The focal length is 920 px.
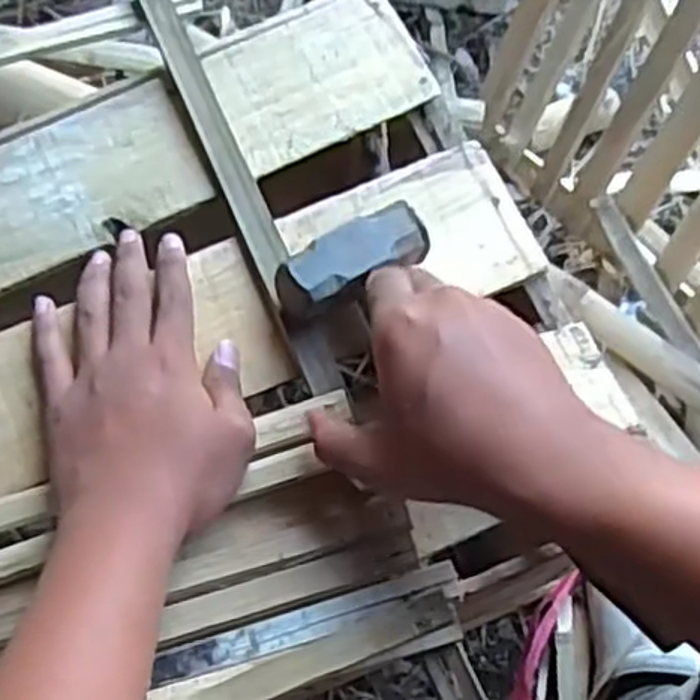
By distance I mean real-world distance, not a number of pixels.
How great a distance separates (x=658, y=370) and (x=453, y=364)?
0.478 metres

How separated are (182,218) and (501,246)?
0.182 metres

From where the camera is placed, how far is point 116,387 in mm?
469

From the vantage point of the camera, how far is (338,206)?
0.552 metres

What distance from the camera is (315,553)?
450mm

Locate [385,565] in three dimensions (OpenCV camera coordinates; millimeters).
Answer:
(18, 108, 449)

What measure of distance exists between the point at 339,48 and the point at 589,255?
0.398 m

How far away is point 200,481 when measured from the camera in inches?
17.20

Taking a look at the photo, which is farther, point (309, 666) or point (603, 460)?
point (309, 666)

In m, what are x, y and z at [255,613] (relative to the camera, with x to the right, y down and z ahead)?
(-0.047, 0.132, 0.442)

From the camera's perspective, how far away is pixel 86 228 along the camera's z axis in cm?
54.8

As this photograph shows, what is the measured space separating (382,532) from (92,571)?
0.488 feet

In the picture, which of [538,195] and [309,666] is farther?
[538,195]

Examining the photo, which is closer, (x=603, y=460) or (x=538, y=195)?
(x=603, y=460)

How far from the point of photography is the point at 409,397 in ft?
1.309

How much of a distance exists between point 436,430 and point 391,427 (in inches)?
0.98

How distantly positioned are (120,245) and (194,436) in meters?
0.152

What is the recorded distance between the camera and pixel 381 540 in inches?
17.84

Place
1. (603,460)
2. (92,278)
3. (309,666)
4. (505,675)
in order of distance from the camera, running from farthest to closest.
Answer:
(505,675) → (92,278) → (309,666) → (603,460)

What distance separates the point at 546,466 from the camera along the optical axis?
364mm

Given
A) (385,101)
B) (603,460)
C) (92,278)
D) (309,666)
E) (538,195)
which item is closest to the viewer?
(603,460)

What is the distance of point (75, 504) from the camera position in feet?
1.399

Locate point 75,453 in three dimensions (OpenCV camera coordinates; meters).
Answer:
(-0.137, 0.052, 0.451)
